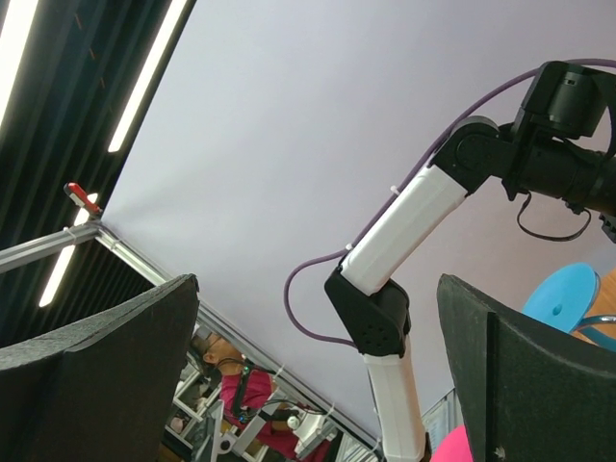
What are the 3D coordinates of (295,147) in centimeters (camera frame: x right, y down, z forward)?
(-2.3, -17.3, 86.3)

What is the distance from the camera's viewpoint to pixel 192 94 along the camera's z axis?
35.41 inches

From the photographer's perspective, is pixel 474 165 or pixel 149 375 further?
pixel 474 165

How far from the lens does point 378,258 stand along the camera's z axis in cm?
48.8

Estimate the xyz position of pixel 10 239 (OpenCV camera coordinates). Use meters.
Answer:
(-1.815, 0.049, 2.624)

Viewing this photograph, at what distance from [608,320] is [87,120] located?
2842mm

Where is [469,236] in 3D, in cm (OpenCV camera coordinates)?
(32.2, 1.0, 80.6)

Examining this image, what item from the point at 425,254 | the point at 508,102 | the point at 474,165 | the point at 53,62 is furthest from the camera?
the point at 53,62

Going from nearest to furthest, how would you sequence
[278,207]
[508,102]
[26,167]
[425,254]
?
1. [508,102]
2. [425,254]
3. [278,207]
4. [26,167]

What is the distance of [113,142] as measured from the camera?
9.369 feet

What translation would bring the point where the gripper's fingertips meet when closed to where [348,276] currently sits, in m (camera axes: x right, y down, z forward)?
(0.048, 0.037, 0.358)

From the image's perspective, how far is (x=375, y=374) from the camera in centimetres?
55.4

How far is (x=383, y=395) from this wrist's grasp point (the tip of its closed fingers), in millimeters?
475

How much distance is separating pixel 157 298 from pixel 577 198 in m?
0.418

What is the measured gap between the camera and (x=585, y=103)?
14.15 inches

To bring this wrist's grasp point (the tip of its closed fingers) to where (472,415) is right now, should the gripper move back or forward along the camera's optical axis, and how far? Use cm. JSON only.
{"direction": "back", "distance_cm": 3.9}

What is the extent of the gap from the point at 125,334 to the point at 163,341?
0.071 feet

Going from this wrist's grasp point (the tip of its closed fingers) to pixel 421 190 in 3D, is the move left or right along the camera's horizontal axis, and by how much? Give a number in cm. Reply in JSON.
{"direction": "right", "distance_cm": 12.0}

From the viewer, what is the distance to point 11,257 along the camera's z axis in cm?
85.0

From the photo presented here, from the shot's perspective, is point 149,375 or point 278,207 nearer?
point 149,375

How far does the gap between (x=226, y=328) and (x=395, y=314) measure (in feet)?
2.022

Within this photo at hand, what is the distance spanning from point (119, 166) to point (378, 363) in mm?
3019

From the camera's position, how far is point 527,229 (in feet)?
2.508

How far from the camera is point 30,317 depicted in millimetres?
3511

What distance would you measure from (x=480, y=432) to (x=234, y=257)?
909mm

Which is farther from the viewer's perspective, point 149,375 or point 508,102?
point 508,102

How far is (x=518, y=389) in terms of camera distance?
0.082 metres
